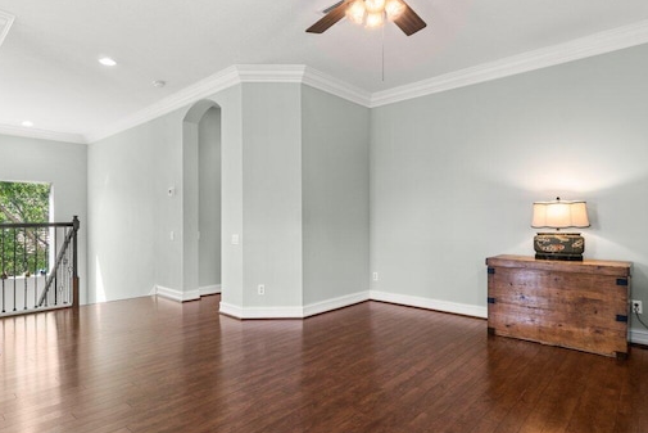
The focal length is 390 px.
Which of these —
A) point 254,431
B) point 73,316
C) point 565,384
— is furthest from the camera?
point 73,316

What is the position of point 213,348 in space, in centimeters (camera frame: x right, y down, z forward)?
(-102, 121, 353)

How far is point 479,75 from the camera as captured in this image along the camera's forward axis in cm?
462

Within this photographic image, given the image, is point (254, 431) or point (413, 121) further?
point (413, 121)

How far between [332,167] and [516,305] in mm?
2611

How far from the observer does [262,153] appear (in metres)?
4.61

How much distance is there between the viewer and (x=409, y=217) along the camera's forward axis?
5223 mm

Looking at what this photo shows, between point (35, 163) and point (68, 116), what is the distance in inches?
70.3

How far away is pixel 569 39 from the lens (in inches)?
154

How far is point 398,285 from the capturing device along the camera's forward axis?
17.4ft

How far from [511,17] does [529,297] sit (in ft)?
8.38

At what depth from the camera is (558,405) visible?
2.53 m

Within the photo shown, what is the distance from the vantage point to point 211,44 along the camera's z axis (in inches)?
154

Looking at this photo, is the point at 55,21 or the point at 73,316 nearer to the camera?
the point at 55,21

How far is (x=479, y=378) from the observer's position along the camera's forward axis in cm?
294

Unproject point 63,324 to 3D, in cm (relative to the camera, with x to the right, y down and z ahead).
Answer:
(-289, 119, 421)

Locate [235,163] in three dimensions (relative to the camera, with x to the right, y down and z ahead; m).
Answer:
(-1.07, -0.63, 4.64)

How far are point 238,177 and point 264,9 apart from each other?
1.92 m

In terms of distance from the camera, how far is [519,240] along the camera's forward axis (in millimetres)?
4356

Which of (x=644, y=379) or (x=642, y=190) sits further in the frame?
(x=642, y=190)

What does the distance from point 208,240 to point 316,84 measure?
9.57ft

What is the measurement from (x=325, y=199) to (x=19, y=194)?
677 cm

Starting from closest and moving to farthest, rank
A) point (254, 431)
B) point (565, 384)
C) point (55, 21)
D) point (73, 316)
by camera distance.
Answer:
point (254, 431) < point (565, 384) < point (55, 21) < point (73, 316)
